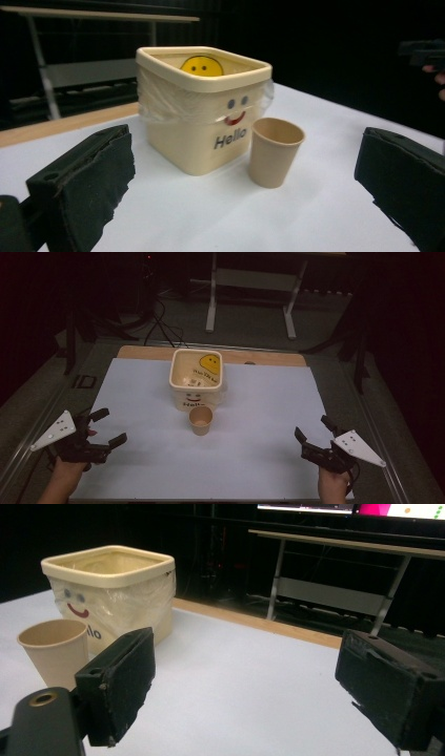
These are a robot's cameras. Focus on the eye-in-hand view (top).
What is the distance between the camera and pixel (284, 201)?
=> Somewhere near 30.4 cm.
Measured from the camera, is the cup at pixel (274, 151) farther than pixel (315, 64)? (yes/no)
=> No
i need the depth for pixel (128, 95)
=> It's roughly 208.2 cm from the lens.
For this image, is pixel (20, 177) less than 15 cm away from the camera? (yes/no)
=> No
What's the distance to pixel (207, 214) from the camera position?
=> Close to 27.1 cm.
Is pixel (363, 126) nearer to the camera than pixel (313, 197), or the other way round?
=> Pixel (313, 197), by the look of it.
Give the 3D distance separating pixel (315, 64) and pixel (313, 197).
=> Approximately 72.5 cm.
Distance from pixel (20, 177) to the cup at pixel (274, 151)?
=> approx 32.5 cm
